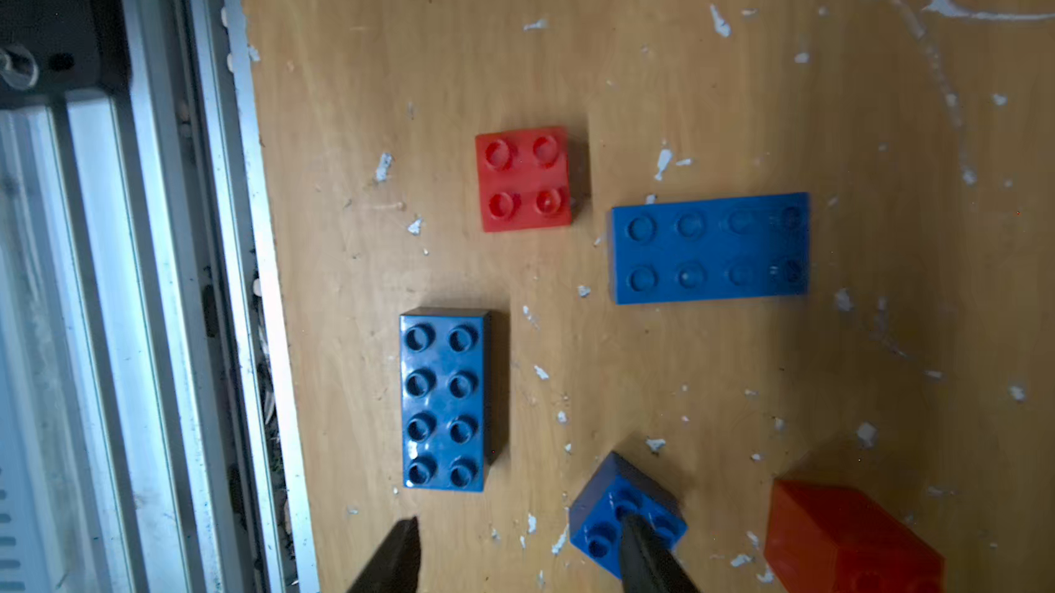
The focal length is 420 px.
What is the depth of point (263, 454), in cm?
20.9
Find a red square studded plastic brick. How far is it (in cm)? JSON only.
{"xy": [859, 574], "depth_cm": 13.1}
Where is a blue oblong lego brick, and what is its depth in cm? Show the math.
Pixel: (701, 250)
Endpoints: (609, 255), (808, 243)
Span in the image = sqrt((808 - 609)**2 + (255 - 243)**2) = 199 px
Physical span ~ 6.4 cm
Depth = focal length * physical span / span in the image = 420 * 6.4 / 199 = 13.5 cm
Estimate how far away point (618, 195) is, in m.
0.160
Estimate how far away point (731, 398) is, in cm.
16.4
